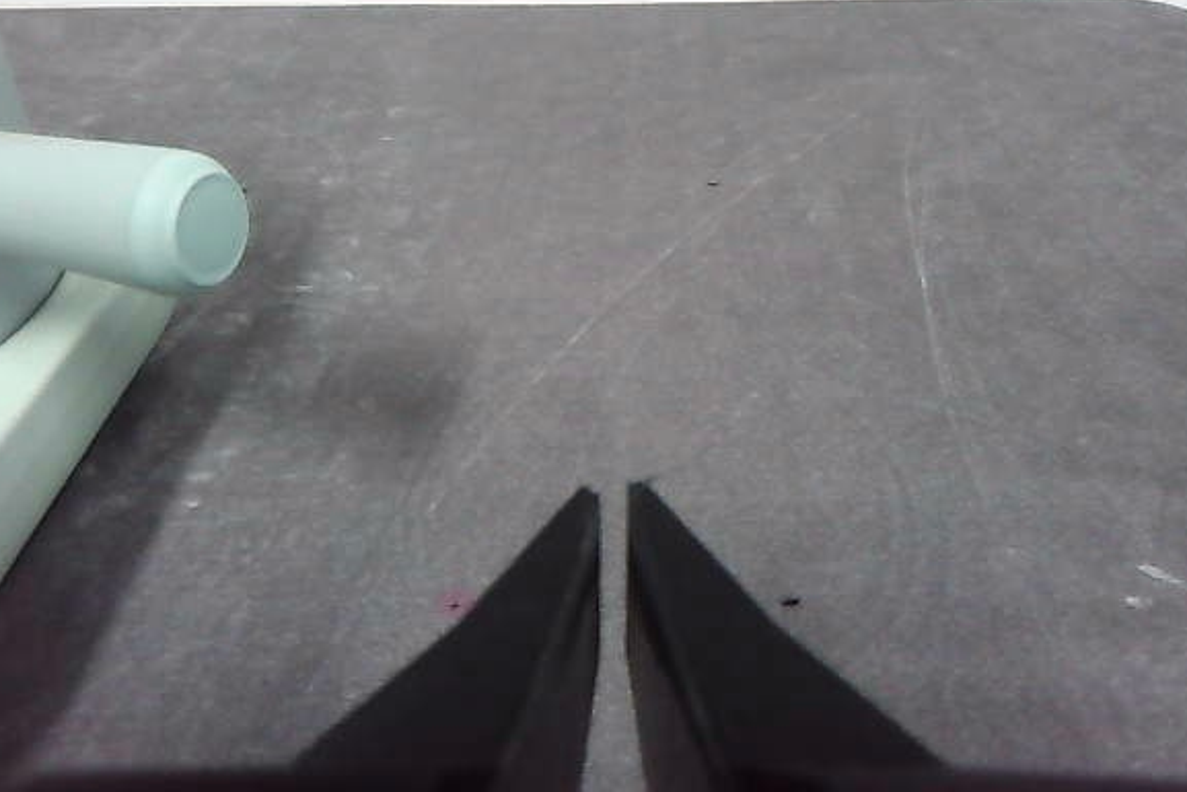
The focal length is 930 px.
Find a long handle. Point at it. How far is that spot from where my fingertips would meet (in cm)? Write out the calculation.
Where the fingertips would meet: pixel (616, 518), depth ≈ 12.3 cm
Long handle: pixel (147, 217), depth ≈ 18.9 cm
Ahead = object depth − fingertip depth = 18.9 − 12.3 = 6.6 cm
Right of the fingertips ≈ -9.4 cm
Down from the fingertips ≈ -4.6 cm
Distance = √(ahead² + right² + down²) = √(6.6² + (-9.4)² + (-4.6)²) = 12.4 cm
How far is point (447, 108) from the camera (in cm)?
52.4
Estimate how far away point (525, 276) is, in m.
0.379
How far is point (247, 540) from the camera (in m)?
0.266
